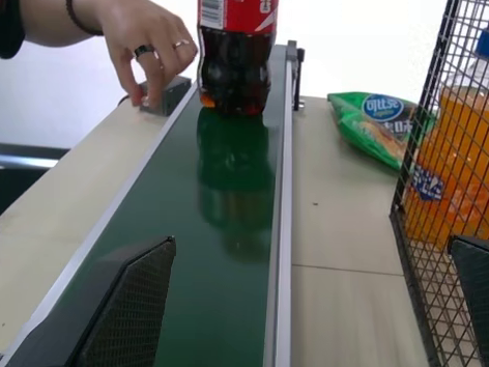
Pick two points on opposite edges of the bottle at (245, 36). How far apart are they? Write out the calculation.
Physical size ≈ 5.7 cm
Endpoints: (199, 36), (275, 36)
Size in the image = 275 − 199 = 76 px
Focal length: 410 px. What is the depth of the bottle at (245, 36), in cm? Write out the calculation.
Depth = focal length × physical size ÷ size in the image = 410 × 5.7 ÷ 76 = 30.8 cm
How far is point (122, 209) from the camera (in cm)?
20.7
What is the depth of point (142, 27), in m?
0.416
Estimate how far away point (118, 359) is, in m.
0.068
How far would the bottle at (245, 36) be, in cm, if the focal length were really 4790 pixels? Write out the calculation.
Depth = focal length × physical size ÷ size in the image = 4790 × 5.7 ÷ 76 = 359.2 cm
